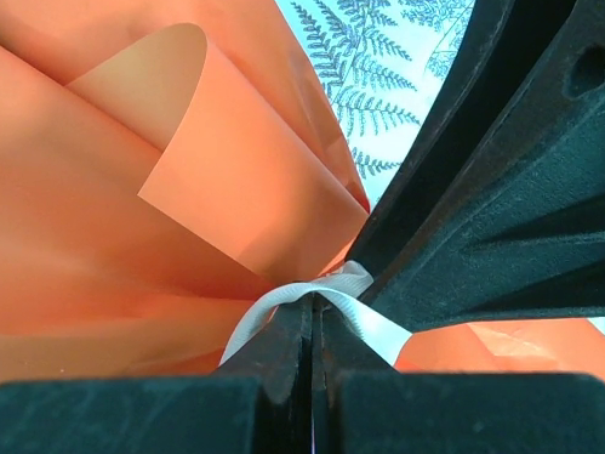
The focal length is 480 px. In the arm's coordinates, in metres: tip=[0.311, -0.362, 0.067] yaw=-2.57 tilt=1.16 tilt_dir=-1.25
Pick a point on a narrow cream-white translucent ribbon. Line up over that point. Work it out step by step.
Narrow cream-white translucent ribbon: at (349, 282)
Going straight down, the gripper lands at: (312, 295)
Error right in the picture ≈ -0.003 m
Error up in the picture ≈ 0.002 m
Picture right, in the arm's axes = (cos(yaw), sin(yaw)) = (cos(-2.57), sin(-2.57)) = (-0.841, -0.541)
Picture up, in the arm's axes = (-sin(yaw), cos(yaw)) = (0.541, -0.841)
Move = error right × picture right + error up × picture up = -0.003 × (-0.841, -0.541) + 0.002 × (0.541, -0.841) = (0.004, 0.000) m
Target = tip + move = (0.311, -0.362) + (0.004, 0.000) = (0.315, -0.362) m
Distance to move = √(0.004² + 0.000²) = 0.004 m
Lined up to begin with (within 0.02 m)? 0.004 < 0.02, so yes
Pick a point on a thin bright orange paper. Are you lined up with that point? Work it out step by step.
Thin bright orange paper: at (138, 166)
Going straight down, the gripper lands at: (312, 295)
Error right in the picture ≈ -0.055 m
Error up in the picture ≈ 0.033 m
Picture right, in the arm's axes = (cos(yaw), sin(yaw)) = (cos(-2.57), sin(-2.57)) = (-0.841, -0.541)
Picture up, in the arm's axes = (-sin(yaw), cos(yaw)) = (0.541, -0.841)
Move = error right × picture right + error up × picture up = -0.055 × (-0.841, -0.541) + 0.033 × (0.541, -0.841) = (0.064, 0.002) m
Target = tip + move = (0.311, -0.362) + (0.064, 0.002) = (0.375, -0.360) m
Distance to move = √(0.064² + 0.002²) = 0.064 m
Lined up (within 0.02 m)? 0.064 ≥ 0.02, so no
